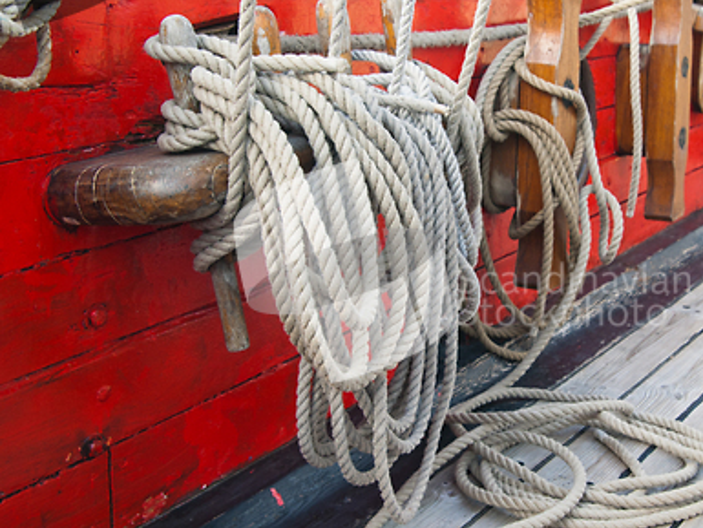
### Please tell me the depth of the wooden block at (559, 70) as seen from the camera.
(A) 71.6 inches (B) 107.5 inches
A

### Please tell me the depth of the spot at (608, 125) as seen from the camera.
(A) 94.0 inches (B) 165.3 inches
A

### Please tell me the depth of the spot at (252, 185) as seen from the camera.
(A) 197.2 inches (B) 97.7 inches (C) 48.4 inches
C

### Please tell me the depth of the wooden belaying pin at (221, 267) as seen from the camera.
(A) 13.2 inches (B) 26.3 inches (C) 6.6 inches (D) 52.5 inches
D

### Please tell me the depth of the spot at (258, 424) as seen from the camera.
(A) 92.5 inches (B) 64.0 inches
B

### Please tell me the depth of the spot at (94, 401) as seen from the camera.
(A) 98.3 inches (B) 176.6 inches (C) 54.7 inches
C

